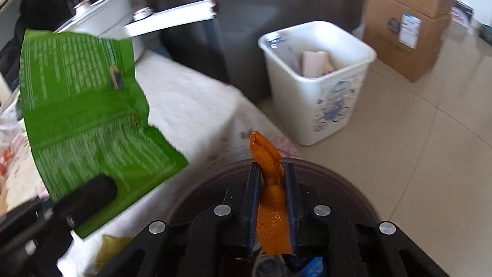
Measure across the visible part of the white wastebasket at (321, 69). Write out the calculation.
True size ~ 32.8 cm
Opposite edges: (309, 21), (338, 131)
Apparent size = sqrt((338 - 309)**2 + (131 - 21)**2) = 114 px
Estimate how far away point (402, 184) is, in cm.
50.0
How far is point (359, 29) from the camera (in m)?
1.023
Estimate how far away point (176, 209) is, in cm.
21.8
